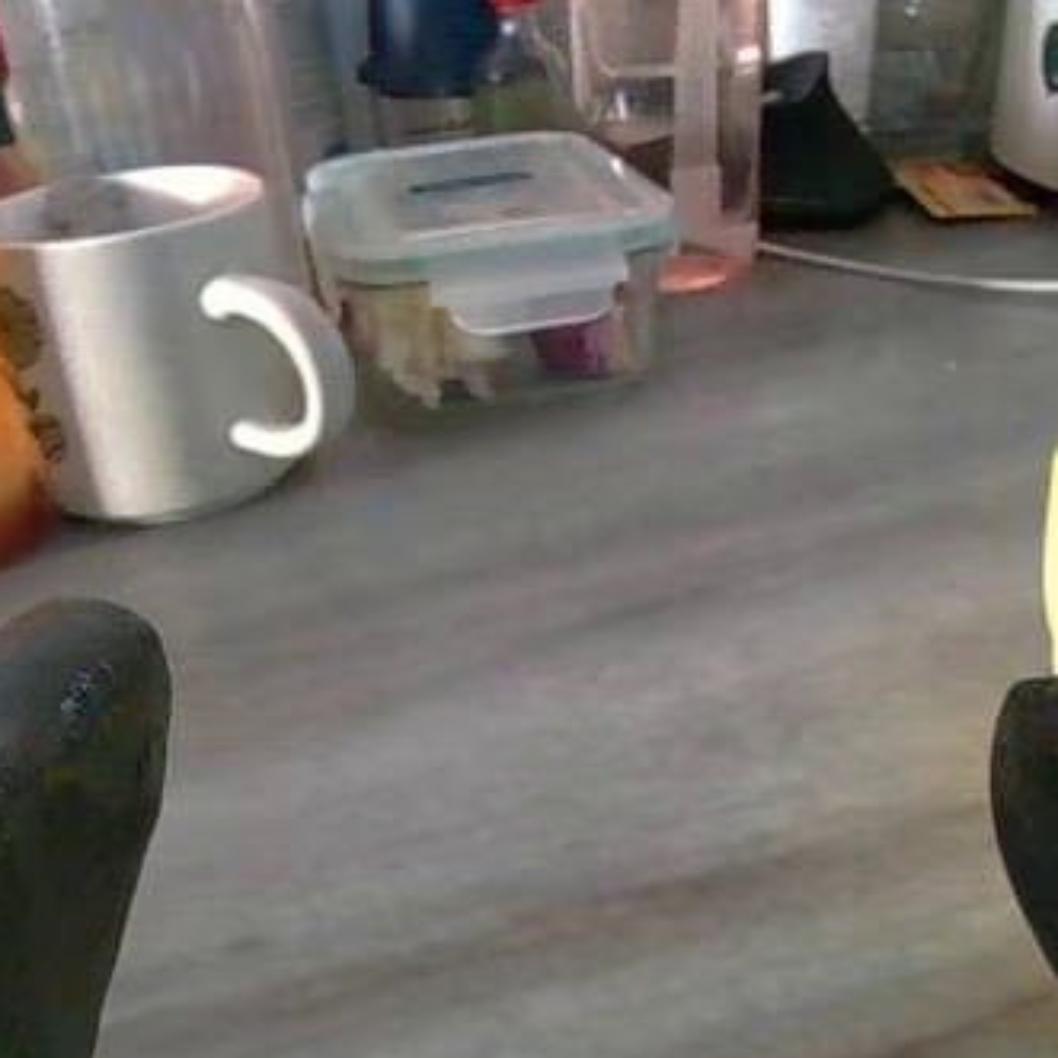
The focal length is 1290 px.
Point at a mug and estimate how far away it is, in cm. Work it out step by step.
Position in the image: (171, 359)
Edge pixels: (16, 386), (300, 288)
Size in the image = √((300 − 16)² + (386 − 288)²) = 300 px
True size ≈ 8.1 cm
Depth = focal length × true size ÷ size in the image = 1290 × 8.1 ÷ 300 = 34.8 cm
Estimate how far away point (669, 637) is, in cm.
28.6
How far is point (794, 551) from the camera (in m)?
0.315
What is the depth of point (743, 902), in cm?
21.5
